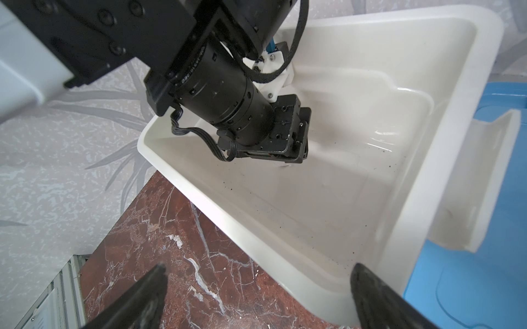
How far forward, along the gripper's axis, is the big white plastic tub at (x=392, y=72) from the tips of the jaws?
approx. 160 millimeters

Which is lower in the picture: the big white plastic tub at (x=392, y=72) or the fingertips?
the fingertips

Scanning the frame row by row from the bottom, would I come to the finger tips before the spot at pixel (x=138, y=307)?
no

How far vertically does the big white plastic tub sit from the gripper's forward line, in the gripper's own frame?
up by 82 millimeters

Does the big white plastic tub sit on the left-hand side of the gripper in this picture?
no

